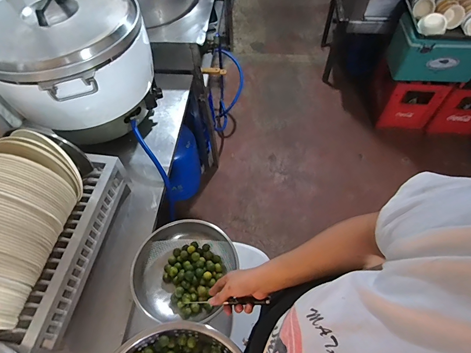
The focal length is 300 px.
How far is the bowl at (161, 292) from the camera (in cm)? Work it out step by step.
Edges: (130, 268), (239, 267)
Real span: about 30.3 cm
Span in the image = sqrt((239 - 130)^2 + (268 - 267)^2) = 109 px
Distance = focal length * real span / span in the image = 300 * 30.3 / 109 = 83.4 cm
